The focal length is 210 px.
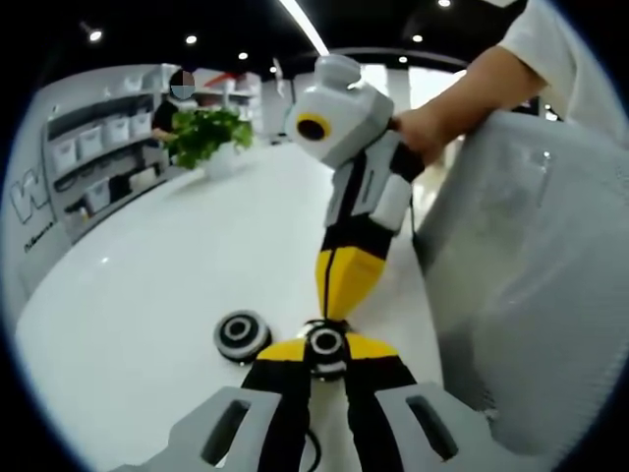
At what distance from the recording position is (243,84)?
3.06 metres

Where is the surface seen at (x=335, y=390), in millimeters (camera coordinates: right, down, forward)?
(9, 97, 110)

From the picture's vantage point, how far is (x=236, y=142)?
0.68 meters

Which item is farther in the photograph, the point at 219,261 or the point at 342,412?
the point at 219,261

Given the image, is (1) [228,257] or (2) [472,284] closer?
(2) [472,284]

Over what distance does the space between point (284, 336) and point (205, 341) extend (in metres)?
0.07

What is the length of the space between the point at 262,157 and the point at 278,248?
0.90 metres

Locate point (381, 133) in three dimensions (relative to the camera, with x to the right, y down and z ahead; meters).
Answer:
(0.044, -0.078, 0.133)

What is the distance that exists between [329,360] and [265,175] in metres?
0.60

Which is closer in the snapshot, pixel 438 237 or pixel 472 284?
pixel 472 284

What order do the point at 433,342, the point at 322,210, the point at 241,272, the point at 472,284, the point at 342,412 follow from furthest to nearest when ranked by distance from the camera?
the point at 322,210 → the point at 241,272 → the point at 472,284 → the point at 433,342 → the point at 342,412

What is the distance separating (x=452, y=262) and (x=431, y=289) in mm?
38

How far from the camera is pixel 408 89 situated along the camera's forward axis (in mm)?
3666

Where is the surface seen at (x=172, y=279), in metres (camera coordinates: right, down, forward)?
(-0.190, 0.049, 0.214)

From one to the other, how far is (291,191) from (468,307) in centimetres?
39.7

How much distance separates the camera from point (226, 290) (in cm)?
19.7

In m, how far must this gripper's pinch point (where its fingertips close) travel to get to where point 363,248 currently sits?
0.06

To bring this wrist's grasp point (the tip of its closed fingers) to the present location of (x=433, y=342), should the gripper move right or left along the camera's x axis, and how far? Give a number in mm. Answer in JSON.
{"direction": "right", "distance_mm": 82}

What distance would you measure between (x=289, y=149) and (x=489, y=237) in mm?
1174

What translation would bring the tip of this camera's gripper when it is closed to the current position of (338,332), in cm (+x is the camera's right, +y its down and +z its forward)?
(0.8, 0.2, 1.2)

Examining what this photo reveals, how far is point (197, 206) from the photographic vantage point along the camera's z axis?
0.45 meters

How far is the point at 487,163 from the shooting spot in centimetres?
15.9

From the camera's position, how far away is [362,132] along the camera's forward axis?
0.13 meters

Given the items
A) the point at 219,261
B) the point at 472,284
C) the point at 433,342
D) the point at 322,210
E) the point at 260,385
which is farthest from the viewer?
the point at 322,210

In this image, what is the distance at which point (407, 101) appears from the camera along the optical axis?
3.82 m

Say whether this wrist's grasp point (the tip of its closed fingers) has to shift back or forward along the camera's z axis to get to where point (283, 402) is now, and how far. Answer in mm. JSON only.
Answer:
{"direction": "back", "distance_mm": 62}

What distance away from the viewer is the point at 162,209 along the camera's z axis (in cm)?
47.9
